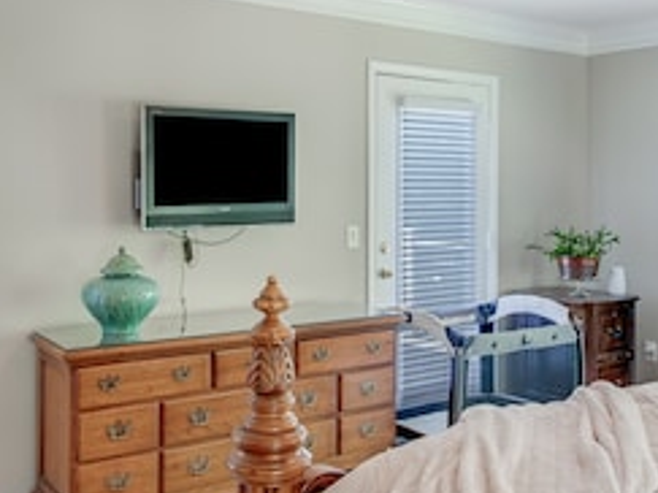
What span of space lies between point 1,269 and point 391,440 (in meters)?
1.98

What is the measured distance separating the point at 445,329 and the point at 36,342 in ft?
6.08

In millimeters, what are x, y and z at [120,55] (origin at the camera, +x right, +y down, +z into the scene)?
(-944, -879, 3751)

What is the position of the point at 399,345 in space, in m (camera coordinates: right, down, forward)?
(0.40, 0.54, 4.57)

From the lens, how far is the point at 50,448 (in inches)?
140

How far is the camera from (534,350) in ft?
13.6

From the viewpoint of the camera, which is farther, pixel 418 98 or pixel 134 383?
pixel 418 98

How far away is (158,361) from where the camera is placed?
11.2ft

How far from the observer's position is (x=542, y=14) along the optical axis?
4891 mm

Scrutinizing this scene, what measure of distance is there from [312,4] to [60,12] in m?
1.31

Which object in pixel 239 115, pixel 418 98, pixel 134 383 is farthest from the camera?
pixel 418 98

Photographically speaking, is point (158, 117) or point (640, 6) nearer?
point (158, 117)

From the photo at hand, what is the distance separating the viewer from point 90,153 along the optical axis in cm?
372

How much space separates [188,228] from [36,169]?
2.44 feet

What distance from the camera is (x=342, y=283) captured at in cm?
457

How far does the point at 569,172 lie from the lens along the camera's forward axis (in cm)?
548

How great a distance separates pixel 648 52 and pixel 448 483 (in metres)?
4.23

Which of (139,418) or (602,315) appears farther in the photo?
(602,315)

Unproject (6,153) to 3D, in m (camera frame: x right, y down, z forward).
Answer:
(-1.35, -0.40, 3.53)

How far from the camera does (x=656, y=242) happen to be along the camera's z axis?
16.8ft

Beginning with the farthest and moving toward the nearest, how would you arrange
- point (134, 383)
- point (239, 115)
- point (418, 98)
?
point (418, 98)
point (239, 115)
point (134, 383)

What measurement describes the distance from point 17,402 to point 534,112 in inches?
138

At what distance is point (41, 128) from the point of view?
11.8ft
